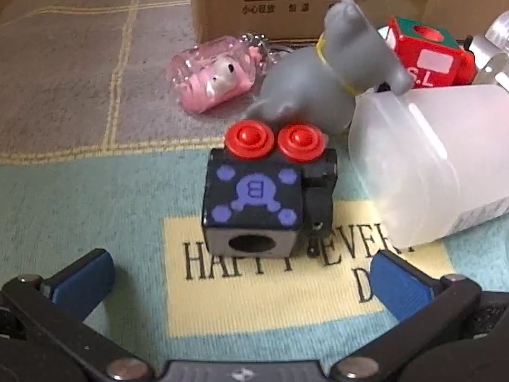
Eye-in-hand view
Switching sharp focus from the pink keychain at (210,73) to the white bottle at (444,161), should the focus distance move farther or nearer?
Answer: nearer
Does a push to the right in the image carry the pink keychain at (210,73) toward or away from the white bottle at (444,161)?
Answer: toward
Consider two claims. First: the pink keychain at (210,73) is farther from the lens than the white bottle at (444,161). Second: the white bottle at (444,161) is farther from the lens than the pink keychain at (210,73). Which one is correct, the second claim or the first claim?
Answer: the first claim
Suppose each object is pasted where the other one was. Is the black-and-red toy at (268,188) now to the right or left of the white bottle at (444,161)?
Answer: right
